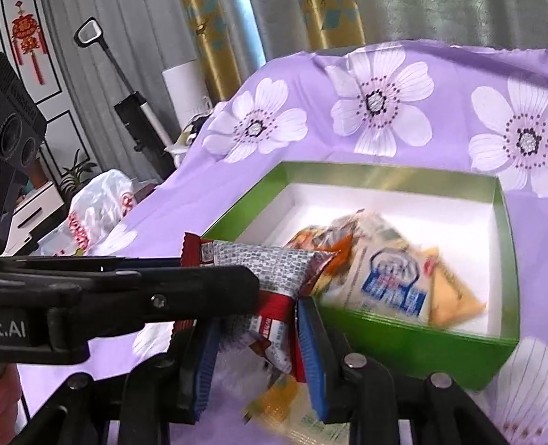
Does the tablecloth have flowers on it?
Yes, it has large white flowers on it.
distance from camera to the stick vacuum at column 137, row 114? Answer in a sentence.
The camera depth at the stick vacuum at column 137, row 114 is 1194 mm.
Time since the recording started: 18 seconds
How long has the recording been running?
It has been running for 18 seconds.
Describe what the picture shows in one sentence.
A black gripper holds a shiny red and silver packet in front of a green-sided box with more packets in it, on a table with a purple flowered cloth.
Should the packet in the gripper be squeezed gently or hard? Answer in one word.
Gently
